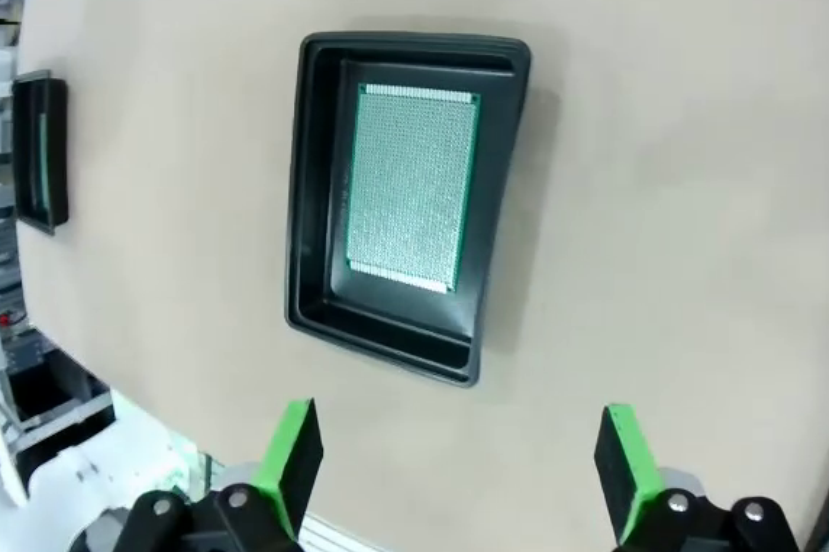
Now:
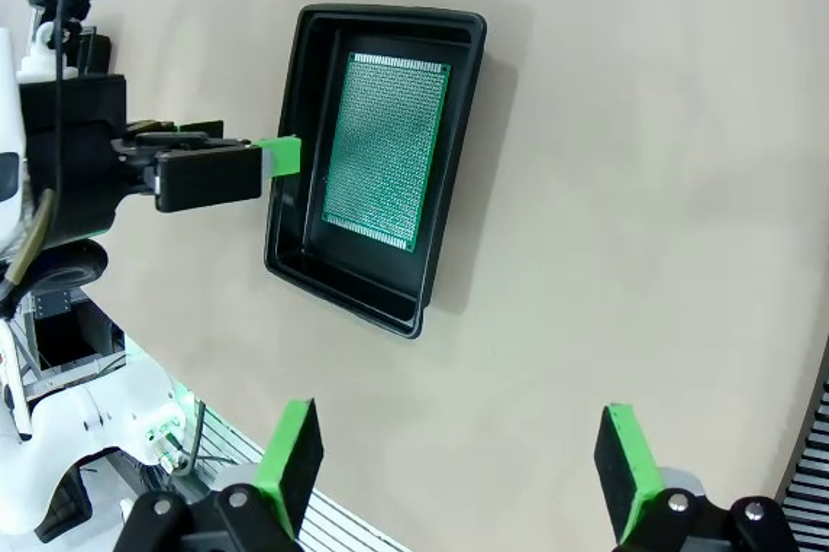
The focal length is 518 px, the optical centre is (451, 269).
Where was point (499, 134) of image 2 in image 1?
[543, 165]
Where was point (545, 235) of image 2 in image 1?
[601, 267]
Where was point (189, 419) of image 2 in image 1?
[193, 469]
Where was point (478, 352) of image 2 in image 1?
[536, 390]
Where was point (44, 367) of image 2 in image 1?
[22, 419]
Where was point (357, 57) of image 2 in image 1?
[369, 89]
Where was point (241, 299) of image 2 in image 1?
[255, 355]
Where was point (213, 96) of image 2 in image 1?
[197, 138]
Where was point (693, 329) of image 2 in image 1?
[752, 344]
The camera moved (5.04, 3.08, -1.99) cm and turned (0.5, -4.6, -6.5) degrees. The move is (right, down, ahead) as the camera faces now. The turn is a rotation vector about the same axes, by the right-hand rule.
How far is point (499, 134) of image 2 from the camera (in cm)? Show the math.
Match in image 1: (543, 165)
Lens distortion: small
Corrected for the turn = (543, 165) rotated by (-0.5, 4.6, 6.5) degrees = (598, 181)
Parallax in x = 598 - 499 = 99 px
Pixels from centre = 598 - 451 = 147 px
Depth = (focal length × move right - pixels from centre × move ahead) / parallax = (518 × 5.04 - 147 × (-1.99)) / 99 = (2610.72 - (-292.53)) / 99 = 2903.25 / 99 = 29.3 cm
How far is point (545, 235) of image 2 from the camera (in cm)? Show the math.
Match in image 1: (601, 267)
Lens distortion: small
Corrected for the turn = (601, 267) rotated by (-0.5, 4.6, 6.5) degrees = (646, 291)
Parallax in x = 646 - 545 = 101 px
Pixels from centre = 646 - 451 = 195 px
Depth = (focal length × move right - pixels from centre × move ahead) / parallax = (518 × 5.04 - 195 × (-1.99)) / 101 = (2610.72 - (-388.05)) / 101 = 2998.77 / 101 = 29.7 cm
